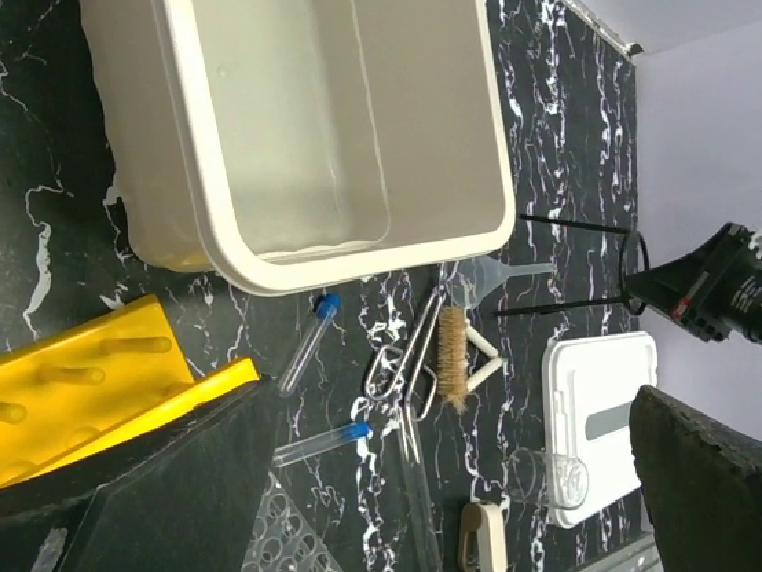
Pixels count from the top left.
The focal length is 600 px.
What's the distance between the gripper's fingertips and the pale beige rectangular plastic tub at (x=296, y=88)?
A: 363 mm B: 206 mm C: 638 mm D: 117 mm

A

